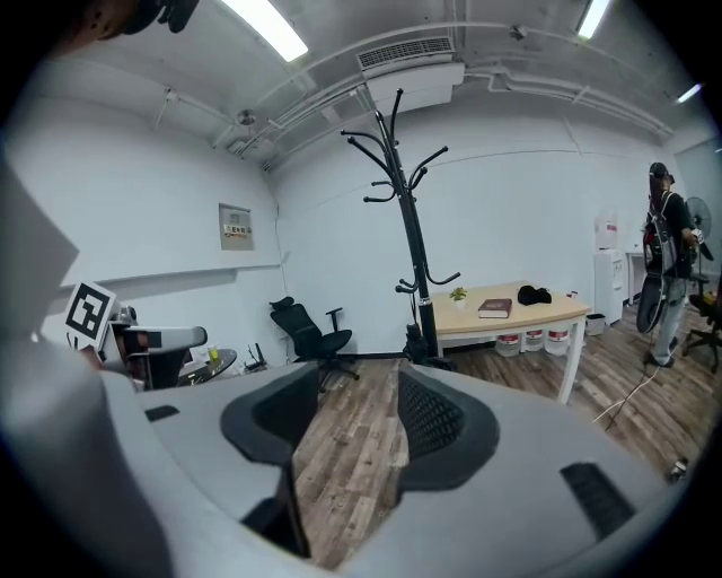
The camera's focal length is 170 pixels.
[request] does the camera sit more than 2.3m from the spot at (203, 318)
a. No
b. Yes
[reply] a.
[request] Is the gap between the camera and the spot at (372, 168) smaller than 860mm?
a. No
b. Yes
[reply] a.
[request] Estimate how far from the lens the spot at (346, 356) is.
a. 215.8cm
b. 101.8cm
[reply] a.
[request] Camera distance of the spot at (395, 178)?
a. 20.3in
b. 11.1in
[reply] a.
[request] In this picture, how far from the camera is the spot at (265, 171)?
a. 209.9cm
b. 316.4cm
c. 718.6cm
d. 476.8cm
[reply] a.
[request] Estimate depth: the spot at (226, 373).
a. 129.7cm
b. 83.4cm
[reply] a.
